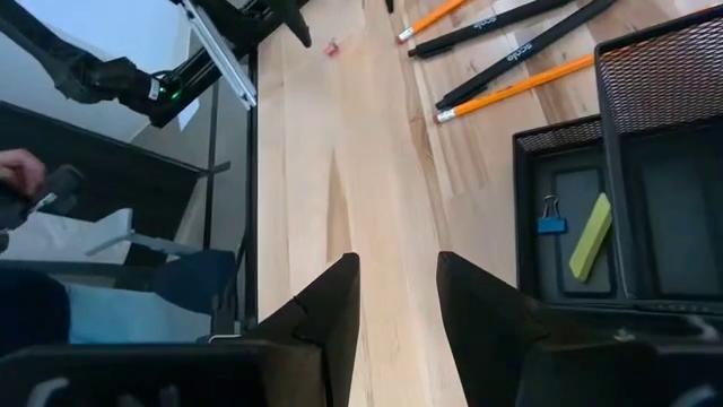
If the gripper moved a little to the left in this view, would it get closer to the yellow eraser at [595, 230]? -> no
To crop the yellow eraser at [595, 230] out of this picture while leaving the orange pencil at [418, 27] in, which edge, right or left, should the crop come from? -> right
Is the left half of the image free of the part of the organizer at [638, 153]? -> yes
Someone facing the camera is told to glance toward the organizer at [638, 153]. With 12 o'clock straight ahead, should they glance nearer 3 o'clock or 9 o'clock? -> 9 o'clock
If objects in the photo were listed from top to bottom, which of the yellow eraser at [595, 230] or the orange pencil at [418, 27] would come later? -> the yellow eraser
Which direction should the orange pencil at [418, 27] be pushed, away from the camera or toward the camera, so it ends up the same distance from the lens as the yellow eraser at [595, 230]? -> toward the camera
